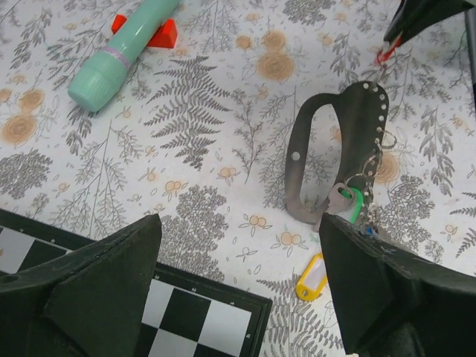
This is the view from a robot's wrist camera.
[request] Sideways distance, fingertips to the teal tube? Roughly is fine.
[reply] 15 cm left
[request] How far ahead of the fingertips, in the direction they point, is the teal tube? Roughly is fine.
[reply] roughly 23 cm
